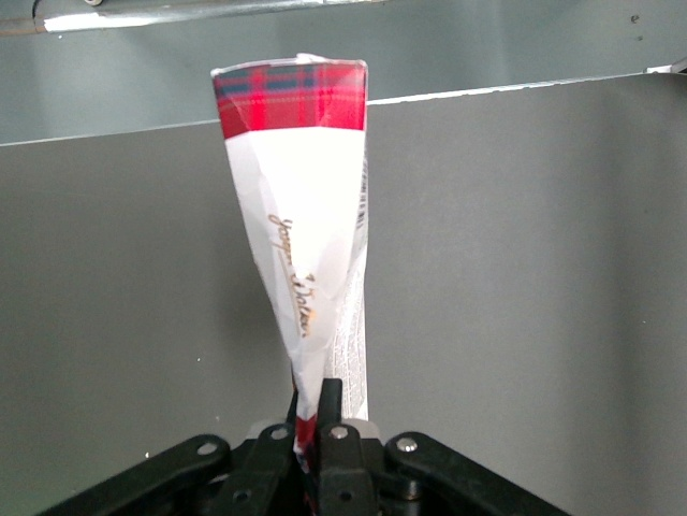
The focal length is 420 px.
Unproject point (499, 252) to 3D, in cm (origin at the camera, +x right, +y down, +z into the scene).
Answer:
(20.1, -1.5, 54.6)

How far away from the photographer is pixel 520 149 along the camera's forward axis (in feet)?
1.774

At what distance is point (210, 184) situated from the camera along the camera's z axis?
54.1 centimetres

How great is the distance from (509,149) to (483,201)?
75 millimetres

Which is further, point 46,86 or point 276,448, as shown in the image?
point 46,86

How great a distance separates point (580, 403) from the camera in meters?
0.555

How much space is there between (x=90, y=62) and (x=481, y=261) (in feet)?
4.214

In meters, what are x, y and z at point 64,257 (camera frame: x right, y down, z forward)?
(-0.372, -0.008, 0.546)

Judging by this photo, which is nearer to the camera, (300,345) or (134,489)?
(134,489)

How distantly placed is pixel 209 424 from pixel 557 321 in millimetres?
484

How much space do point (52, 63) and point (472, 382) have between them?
1.432 meters

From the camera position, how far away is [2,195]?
54.3 cm

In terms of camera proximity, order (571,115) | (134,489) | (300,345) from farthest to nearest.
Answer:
(571,115), (300,345), (134,489)

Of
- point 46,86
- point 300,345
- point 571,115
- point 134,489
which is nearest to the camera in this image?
point 134,489

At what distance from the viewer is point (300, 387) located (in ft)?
0.422

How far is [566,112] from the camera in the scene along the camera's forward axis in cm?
53.9

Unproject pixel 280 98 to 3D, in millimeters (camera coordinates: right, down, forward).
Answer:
(-19, -47, 119)

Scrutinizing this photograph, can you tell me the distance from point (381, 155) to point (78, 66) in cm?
115.6

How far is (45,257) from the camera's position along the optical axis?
54.6 cm

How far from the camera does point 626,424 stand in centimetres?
55.7

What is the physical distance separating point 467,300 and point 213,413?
1.216 ft

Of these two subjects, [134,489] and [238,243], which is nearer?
[134,489]

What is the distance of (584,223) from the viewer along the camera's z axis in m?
0.545
